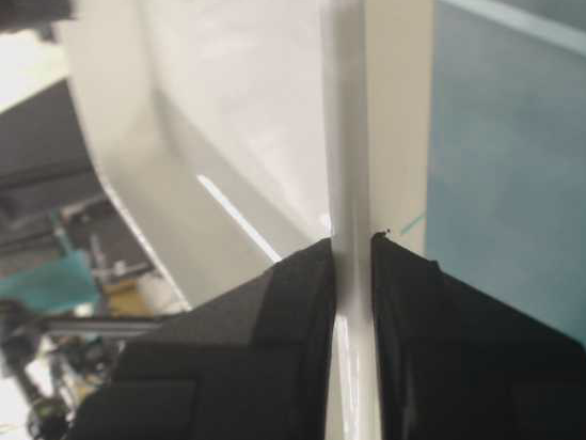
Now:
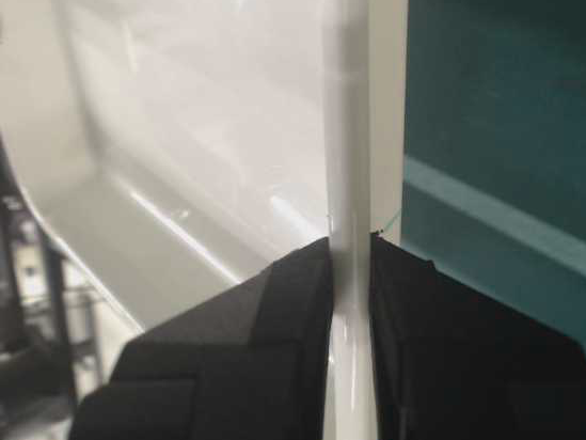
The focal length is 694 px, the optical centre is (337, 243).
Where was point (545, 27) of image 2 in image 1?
out of view
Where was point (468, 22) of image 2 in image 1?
out of view
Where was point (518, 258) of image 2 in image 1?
out of view
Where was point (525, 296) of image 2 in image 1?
out of view
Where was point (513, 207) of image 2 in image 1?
out of view
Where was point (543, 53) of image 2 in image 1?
out of view
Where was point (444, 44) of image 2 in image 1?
out of view
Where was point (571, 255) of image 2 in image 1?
out of view
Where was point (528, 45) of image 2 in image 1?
out of view
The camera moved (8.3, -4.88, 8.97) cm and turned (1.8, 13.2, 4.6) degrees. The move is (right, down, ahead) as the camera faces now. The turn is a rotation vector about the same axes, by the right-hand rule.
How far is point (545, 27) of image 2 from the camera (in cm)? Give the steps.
In image 1: out of view, so can't triangulate
Depth by eye ≈ 23.2 cm
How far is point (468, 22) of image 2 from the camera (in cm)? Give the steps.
In image 1: out of view, so can't triangulate
Depth by eye ≈ 25.3 cm
